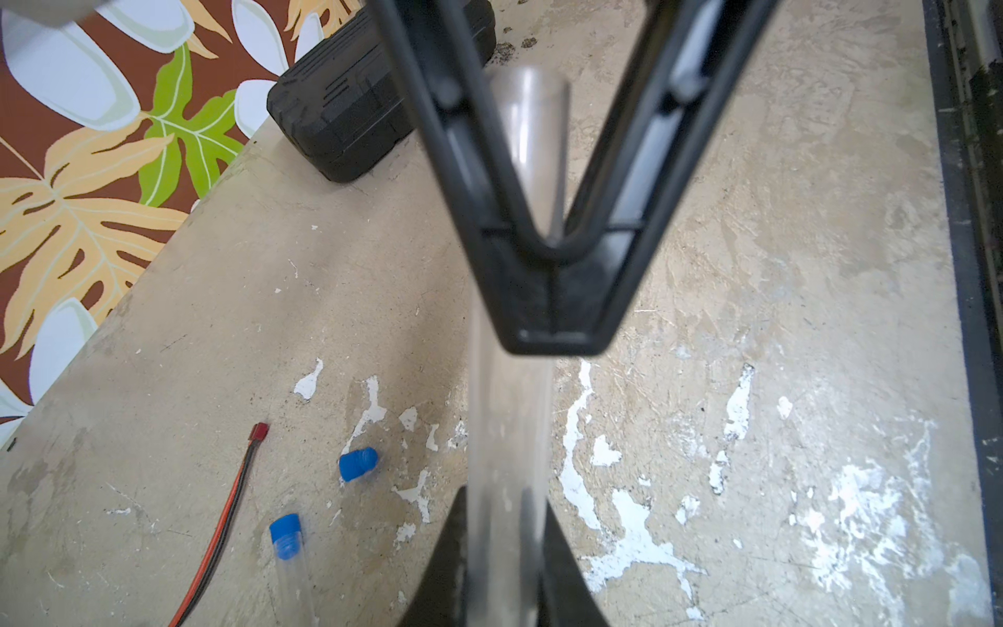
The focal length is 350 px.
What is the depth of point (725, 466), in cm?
18.1
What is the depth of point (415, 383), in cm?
25.2
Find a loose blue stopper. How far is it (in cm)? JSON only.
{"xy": [359, 463], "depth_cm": 22.5}
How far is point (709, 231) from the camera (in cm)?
24.1
